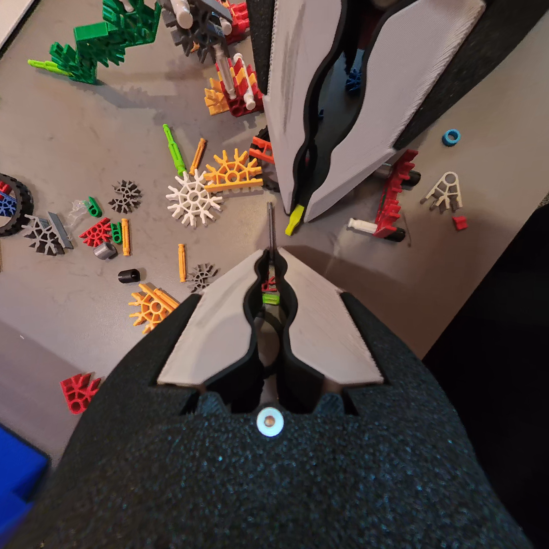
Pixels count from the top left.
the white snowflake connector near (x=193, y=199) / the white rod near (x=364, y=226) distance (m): 0.115
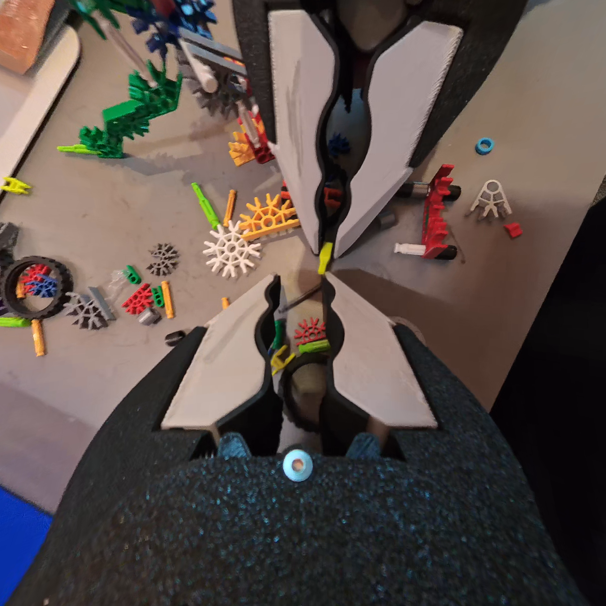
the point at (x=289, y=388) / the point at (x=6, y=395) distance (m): 0.195
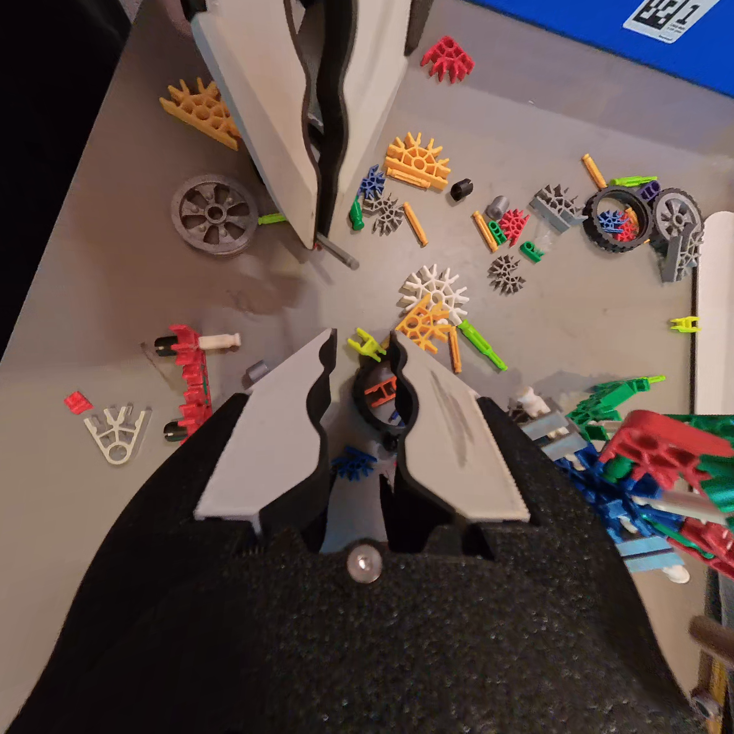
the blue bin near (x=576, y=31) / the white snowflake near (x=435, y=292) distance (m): 0.214
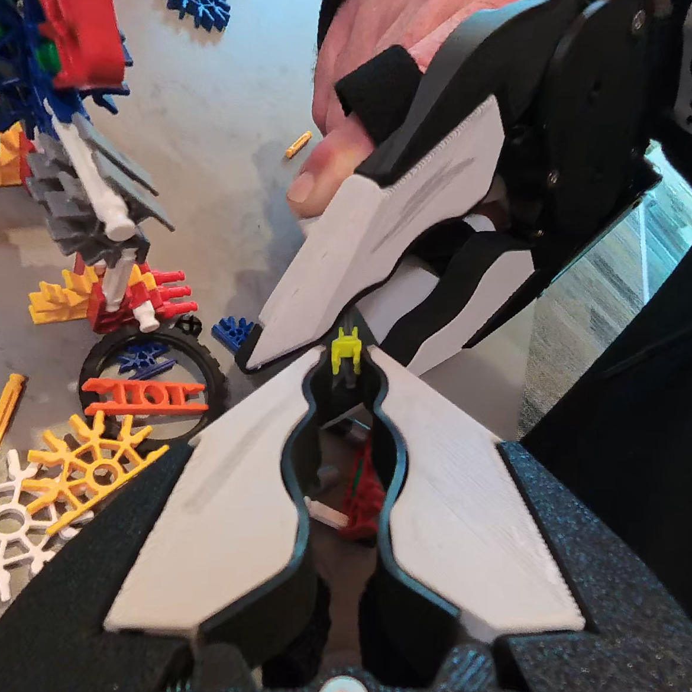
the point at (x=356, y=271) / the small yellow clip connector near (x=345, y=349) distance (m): 0.022
